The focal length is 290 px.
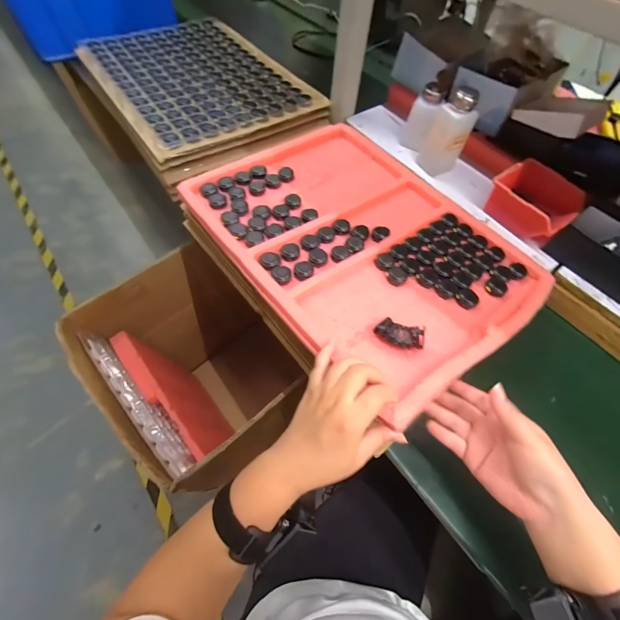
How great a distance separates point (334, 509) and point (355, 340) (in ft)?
1.066

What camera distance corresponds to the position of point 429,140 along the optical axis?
20.97 inches

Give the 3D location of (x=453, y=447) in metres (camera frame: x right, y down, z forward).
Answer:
(0.157, 0.150, 0.322)

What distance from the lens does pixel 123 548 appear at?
2.970 ft

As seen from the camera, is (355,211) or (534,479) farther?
(355,211)

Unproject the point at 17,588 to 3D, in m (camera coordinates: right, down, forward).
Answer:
(-0.885, 0.841, 0.889)

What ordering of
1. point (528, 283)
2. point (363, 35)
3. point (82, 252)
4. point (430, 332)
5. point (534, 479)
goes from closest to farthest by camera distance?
point (534, 479) < point (430, 332) < point (528, 283) < point (363, 35) < point (82, 252)

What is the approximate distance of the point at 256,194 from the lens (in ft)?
1.669

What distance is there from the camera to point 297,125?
63.9 cm

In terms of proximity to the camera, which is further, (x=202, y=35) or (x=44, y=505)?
(x=44, y=505)

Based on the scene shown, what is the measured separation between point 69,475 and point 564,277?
148.0 cm

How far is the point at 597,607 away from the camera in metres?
0.236

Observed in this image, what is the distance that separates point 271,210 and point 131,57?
0.561 meters

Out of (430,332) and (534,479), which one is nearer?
(534,479)

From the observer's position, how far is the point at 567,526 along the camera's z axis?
250mm

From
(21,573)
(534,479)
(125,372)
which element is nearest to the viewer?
(534,479)

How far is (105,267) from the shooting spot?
4.345 feet

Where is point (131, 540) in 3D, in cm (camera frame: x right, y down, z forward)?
(-55.6, 71.5, 91.4)

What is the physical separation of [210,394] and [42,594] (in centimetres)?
73.9

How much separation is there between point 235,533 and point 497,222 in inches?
23.39

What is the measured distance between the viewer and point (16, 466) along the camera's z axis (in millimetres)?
954

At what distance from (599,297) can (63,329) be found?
930 millimetres

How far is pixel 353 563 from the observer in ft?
1.498
